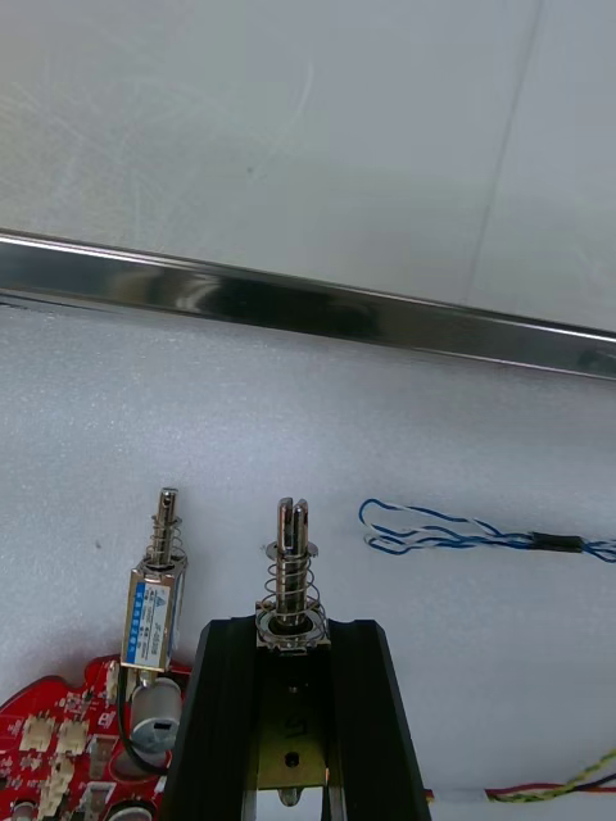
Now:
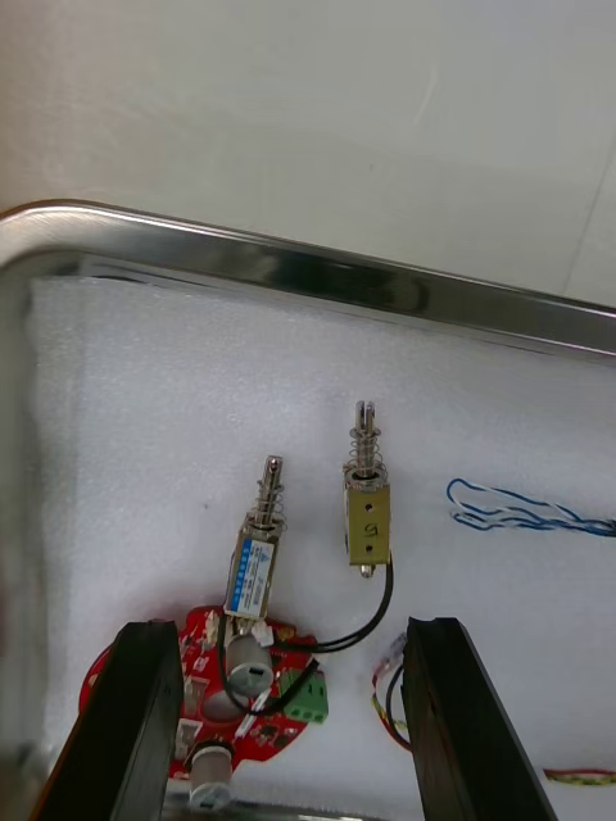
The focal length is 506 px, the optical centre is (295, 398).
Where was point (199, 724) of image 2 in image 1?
[112, 785]
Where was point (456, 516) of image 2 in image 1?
[370, 541]
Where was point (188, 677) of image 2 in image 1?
[92, 736]
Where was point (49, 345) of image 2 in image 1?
out of view
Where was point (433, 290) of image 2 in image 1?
[312, 303]
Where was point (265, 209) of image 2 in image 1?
[135, 219]
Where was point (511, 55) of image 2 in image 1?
[389, 50]
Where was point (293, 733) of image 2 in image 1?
hidden
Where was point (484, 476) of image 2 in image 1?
[398, 495]
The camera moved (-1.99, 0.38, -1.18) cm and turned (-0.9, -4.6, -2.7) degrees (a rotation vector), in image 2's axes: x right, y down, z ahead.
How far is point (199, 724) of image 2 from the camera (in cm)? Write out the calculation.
Match in image 1: (112, 785)
Lens distortion: too large to triangulate
Depth by eye ~ 19.5 cm
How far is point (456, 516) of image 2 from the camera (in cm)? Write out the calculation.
Match in image 1: (370, 541)
Lens distortion: small
Corrected for the turn = (370, 541) rotated by (0.9, 4.6, 2.7) degrees = (405, 539)
Disparity in x = 405 - 456 = -51 px
Pixels from centre = 405 - 295 = 110 px
Depth = (focal length * move right - pixels from centre * move ahead) / disparity = (506 * (-1.99) - 110 * (-1.18)) / (-51) = (-1006.94 - (-129.8)) / (-51) = -877.14 / (-51) = 17.2 cm
